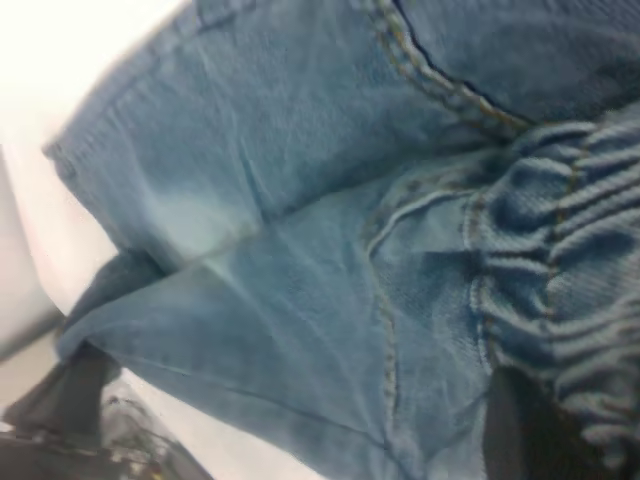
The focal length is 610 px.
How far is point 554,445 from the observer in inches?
3.66

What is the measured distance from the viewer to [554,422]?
10.1cm

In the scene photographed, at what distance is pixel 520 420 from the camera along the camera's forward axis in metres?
0.101

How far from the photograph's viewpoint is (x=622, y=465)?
0.359 feet

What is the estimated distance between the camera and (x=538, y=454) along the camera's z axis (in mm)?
90

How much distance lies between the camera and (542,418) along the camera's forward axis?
0.332ft
